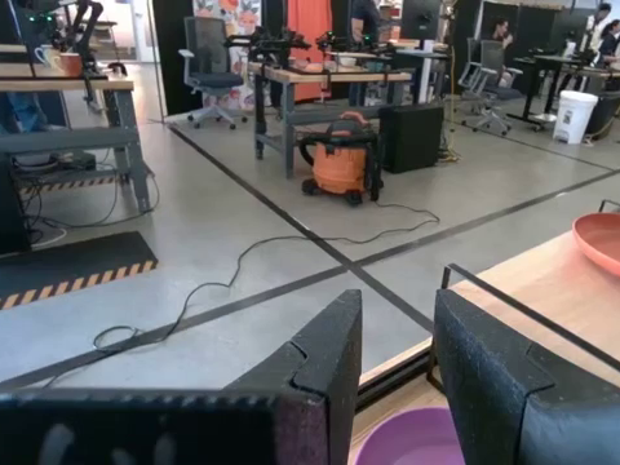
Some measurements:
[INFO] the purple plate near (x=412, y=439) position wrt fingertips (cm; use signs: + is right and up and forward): +4.0, -31.0, +25.6
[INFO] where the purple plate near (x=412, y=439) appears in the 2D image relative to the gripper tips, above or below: below
